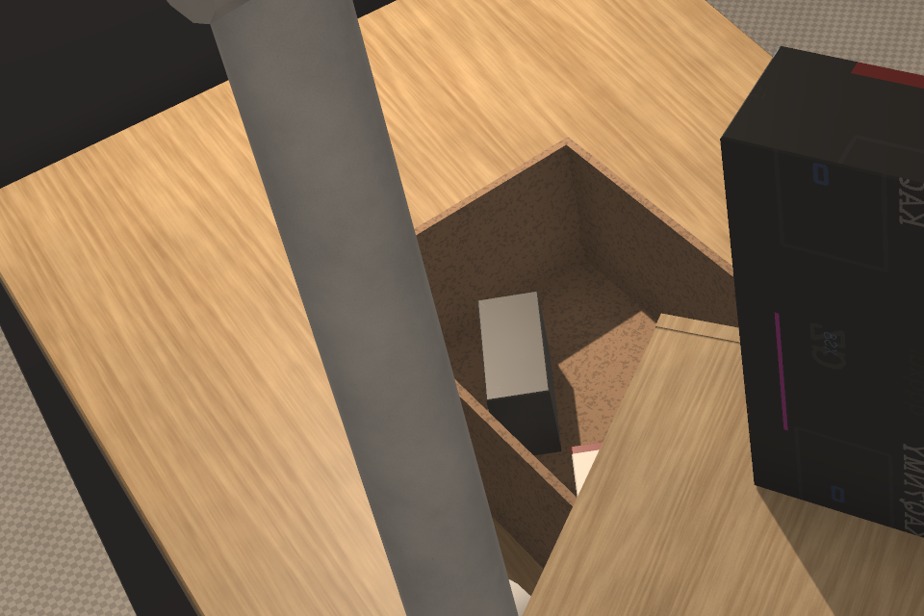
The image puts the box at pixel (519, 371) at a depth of 1.39 m.
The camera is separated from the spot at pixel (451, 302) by 1.48 m.
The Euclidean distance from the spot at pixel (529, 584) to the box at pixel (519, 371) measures 0.15 m.
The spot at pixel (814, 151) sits 0.77 m from the camera.
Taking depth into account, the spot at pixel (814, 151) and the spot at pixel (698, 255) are 0.61 m apart.
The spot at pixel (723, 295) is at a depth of 1.38 m.
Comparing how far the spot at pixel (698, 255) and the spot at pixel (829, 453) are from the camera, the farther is the spot at pixel (698, 255).
